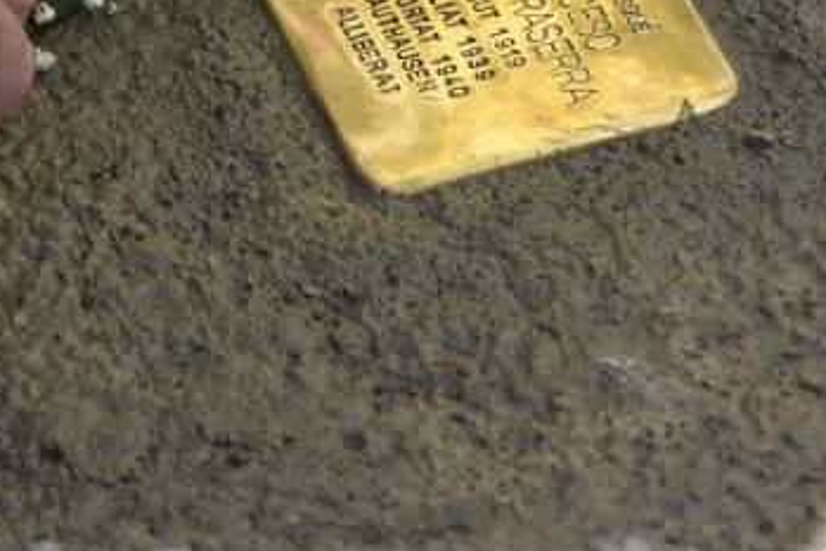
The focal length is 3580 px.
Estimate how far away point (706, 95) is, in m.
0.850
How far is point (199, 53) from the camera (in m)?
0.861
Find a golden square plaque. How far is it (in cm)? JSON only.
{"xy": [493, 31], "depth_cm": 85.5}
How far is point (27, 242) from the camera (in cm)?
82.3
